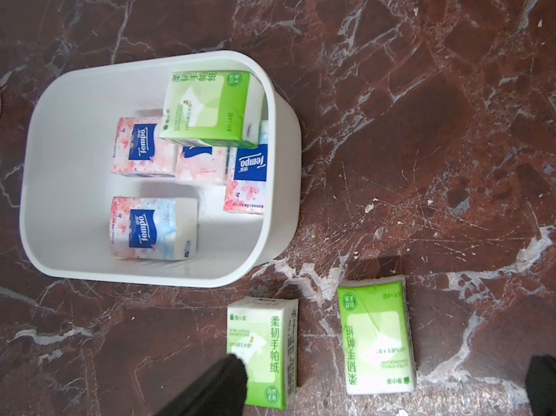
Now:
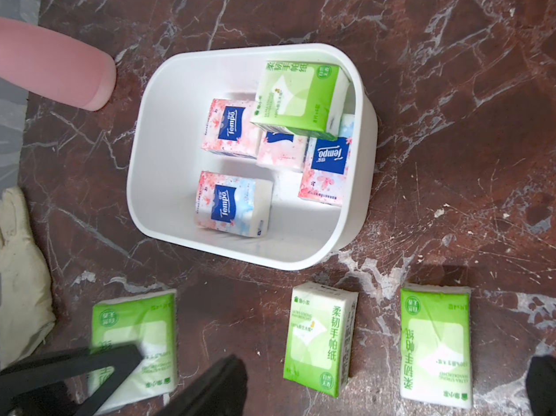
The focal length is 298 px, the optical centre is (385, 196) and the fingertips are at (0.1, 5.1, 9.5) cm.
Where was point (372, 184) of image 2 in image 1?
[301, 188]
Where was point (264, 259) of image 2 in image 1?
[187, 280]
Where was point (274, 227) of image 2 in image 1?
[204, 246]
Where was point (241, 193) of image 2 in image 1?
[160, 214]
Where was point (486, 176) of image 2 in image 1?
[408, 167]
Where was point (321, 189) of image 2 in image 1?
[246, 199]
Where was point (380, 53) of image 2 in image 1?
[296, 58]
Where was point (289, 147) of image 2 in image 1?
[208, 160]
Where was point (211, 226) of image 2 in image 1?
[130, 255]
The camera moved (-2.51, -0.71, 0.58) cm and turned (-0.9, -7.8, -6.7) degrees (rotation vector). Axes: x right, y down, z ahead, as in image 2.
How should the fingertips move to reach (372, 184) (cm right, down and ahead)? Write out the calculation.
Same point in image 1: (301, 188)
Lens distortion: small
Corrected for the turn = (301, 188) rotated by (0.9, 7.8, 6.7) degrees = (345, 176)
Disparity in x = 345 − 372 = -27 px
Pixels from centre = 345 − 385 = -40 px
Depth = (focal length × move right − pixels from centre × move ahead) / disparity = (298 × (-2.51) − (-40) × 0.58) / (-27) = (-747.98 − (-23.2)) / (-27) = -724.78 / (-27) = 26.8 cm
Right of the camera = (x − centre x) × depth / focal length = (372 − 385) × 26.8 / 298 = -1.2 cm
Down from the camera = (y − centre y) × depth / focal length = (184 − 196) × 26.8 / 298 = -1.1 cm
Offset = (right, down, depth) − fingertips = (-1.2, -1.1, 26.8) − (0.1, 5.1, 9.5) = (-1.3, -6.2, 17.3) cm
Between the fingers? no
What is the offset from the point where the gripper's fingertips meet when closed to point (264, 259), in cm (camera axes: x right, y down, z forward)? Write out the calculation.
Same point in image 1: (187, 280)
Lens distortion: small
Corrected for the turn = (187, 280) rotated by (0.9, 7.8, 6.7) degrees = (234, 249)
Disparity in x = 234 − 264 = -30 px
Pixels from centre = 234 − 385 = -151 px
Depth = (focal length × move right − pixels from centre × move ahead) / disparity = (298 × (-2.51) − (-151) × 0.58) / (-30) = (-747.98 − (-87.58)) / (-30) = -660.4 / (-30) = 22.0 cm
Right of the camera ≈ -8.9 cm
Down from the camera ≈ 4.4 cm
Offset = (right, down, depth) − fingertips = (-8.9, 4.4, 22.0) − (0.1, 5.1, 9.5) = (-9.0, -0.7, 12.5) cm
Between the fingers? no
